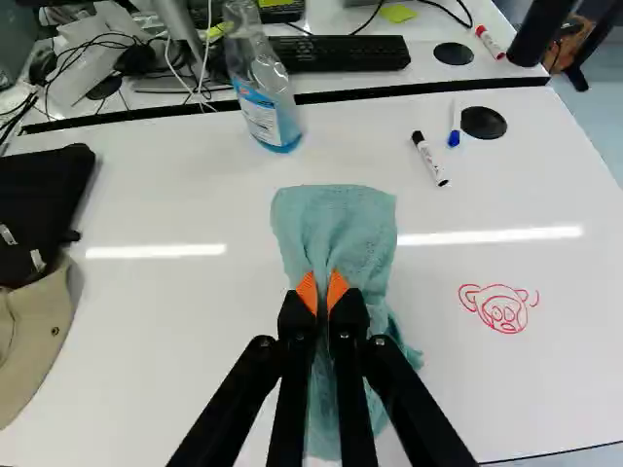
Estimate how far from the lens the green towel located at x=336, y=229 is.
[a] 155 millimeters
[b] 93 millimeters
[a]
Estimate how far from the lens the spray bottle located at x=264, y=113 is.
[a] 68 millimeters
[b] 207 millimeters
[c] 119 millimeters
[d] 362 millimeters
[d]
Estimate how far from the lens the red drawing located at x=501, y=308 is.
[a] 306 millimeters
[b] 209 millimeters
[a]
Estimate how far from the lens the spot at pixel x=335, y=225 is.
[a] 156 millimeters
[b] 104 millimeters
[a]
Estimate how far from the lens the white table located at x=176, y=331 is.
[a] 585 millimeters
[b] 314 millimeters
[b]
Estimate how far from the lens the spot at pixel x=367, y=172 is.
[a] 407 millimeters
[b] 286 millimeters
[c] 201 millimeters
[a]
